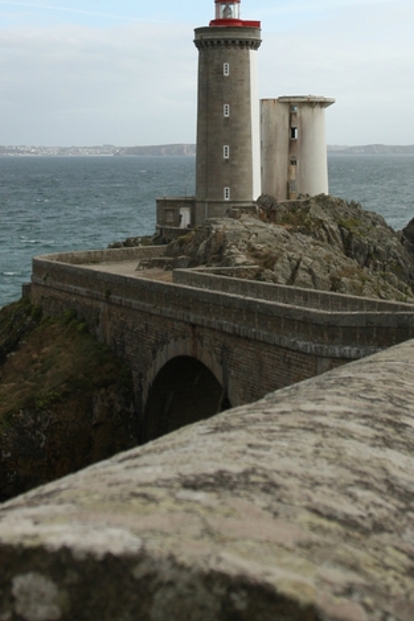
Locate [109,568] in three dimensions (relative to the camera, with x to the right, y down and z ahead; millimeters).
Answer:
(-208, 547, 1971)

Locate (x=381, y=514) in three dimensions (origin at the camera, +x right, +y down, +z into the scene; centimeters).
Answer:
(46, 53, 244)

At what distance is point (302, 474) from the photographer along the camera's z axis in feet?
8.64

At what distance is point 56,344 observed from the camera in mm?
24606

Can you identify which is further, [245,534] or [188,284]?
[188,284]

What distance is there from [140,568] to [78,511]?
12.6 inches

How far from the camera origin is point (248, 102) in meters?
36.9

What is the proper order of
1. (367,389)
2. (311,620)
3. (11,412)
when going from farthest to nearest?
(11,412), (367,389), (311,620)

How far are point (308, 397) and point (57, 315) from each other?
22.5 meters

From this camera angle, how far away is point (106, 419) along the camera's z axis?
2165 centimetres

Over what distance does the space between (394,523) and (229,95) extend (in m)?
35.3

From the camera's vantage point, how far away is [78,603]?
1.98 meters

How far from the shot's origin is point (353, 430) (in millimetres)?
3344

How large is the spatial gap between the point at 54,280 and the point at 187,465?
2454cm

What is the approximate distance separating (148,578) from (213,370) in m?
16.4

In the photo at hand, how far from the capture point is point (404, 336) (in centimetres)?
1352

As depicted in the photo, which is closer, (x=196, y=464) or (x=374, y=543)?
(x=374, y=543)

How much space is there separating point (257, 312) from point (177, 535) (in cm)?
1442

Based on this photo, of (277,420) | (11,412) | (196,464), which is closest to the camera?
(196,464)

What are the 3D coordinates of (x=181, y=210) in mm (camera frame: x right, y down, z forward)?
(-1073, -4262, 38938)

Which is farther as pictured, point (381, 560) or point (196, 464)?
point (196, 464)

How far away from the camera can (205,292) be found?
18136 mm

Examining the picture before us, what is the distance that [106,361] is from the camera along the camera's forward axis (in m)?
22.5
